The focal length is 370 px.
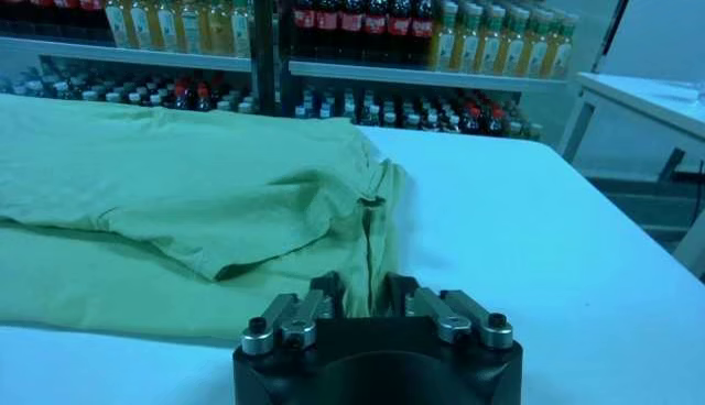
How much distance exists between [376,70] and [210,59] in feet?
1.910

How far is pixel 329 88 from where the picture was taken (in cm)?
145.6

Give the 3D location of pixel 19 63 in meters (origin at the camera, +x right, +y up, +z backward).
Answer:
(-1.199, 0.511, -1.291)

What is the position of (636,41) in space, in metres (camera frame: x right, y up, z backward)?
(1.424, 0.845, -1.846)

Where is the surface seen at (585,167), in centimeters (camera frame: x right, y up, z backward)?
(145.0, 24.9, -230.0)

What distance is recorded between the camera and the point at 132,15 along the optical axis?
1.212 meters

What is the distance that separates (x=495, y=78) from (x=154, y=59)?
3.973 ft

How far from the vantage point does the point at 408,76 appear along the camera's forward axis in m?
1.289

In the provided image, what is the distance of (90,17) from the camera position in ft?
4.042

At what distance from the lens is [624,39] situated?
6.041 feet

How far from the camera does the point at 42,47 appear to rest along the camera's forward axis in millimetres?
1232

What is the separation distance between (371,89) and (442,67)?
1.106 feet

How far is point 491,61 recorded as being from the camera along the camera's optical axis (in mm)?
1306

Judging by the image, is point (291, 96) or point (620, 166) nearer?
point (291, 96)

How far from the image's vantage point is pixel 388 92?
1.578 m

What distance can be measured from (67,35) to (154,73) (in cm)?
30.0

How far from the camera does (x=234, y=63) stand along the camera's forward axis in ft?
4.195

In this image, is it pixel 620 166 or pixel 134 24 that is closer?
pixel 134 24

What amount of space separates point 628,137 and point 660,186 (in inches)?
16.84

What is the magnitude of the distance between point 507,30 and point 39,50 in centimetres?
161.0
